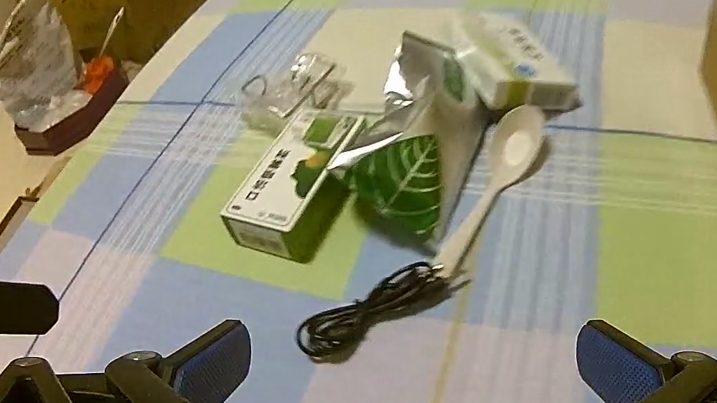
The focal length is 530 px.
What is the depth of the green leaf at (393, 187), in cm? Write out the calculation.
True size ≈ 5.3 cm
Edges: (353, 189), (440, 185)
Size in the image = √((440 − 353)² + (189 − 185)²) = 87 px
Depth = focal length × true size / size in the image = 530 × 5.3 / 87 = 32.3 cm
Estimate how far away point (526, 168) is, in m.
0.35
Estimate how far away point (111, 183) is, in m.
0.41
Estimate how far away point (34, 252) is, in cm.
36.5
